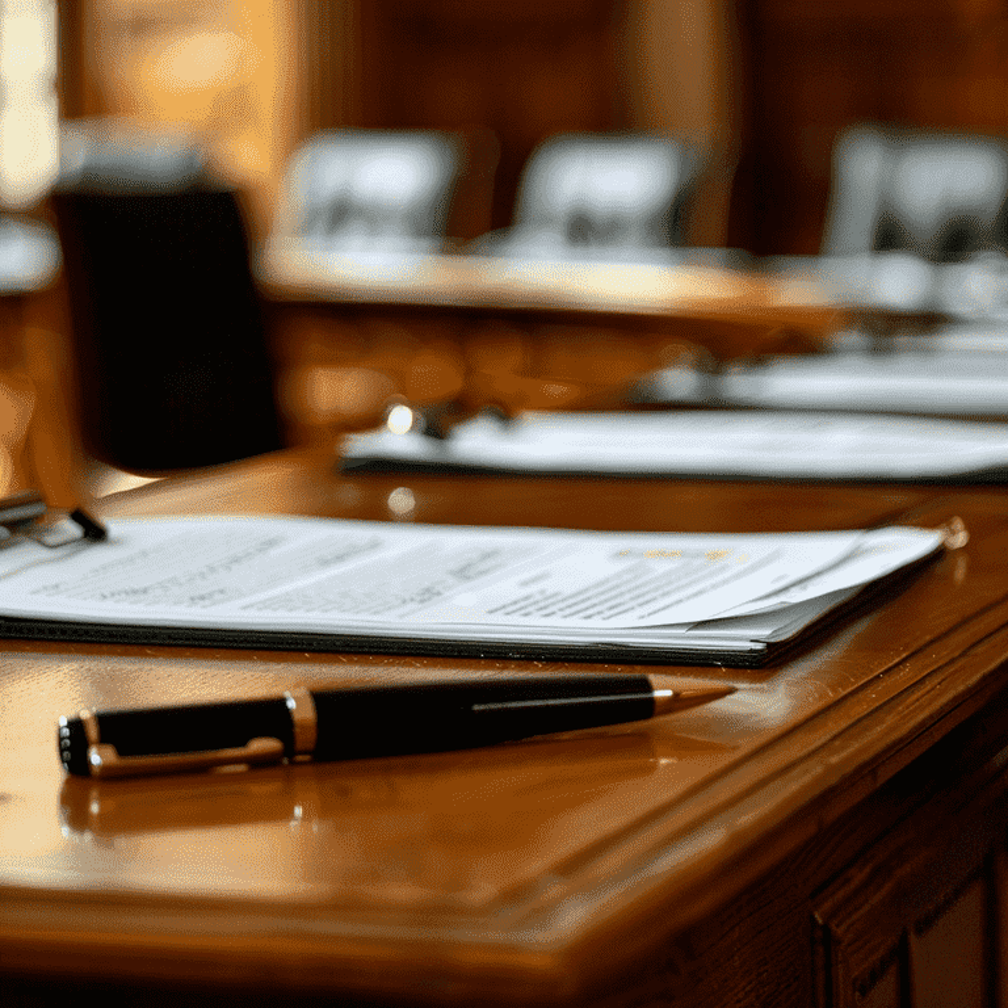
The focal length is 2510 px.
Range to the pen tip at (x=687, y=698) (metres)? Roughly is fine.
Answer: 0.52 metres
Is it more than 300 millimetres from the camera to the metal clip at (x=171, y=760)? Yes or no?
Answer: Yes
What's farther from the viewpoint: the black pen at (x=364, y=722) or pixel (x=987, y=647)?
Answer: Pixel (x=987, y=647)
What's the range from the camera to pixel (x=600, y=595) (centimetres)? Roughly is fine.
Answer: 62 centimetres
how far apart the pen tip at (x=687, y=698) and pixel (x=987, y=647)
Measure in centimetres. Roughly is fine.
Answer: 10 centimetres
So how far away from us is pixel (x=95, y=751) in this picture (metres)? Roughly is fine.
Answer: 0.48 metres
